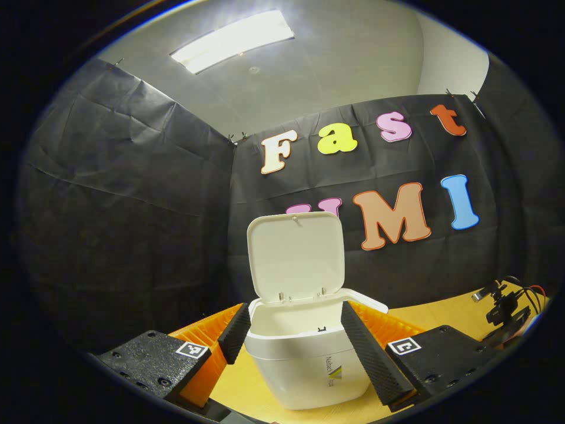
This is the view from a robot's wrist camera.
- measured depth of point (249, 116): 77.3 inches
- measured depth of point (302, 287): 13.6 inches
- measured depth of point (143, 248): 21.0 inches
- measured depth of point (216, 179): 40.1 inches
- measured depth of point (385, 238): 28.0 inches
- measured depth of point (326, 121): 37.5 inches
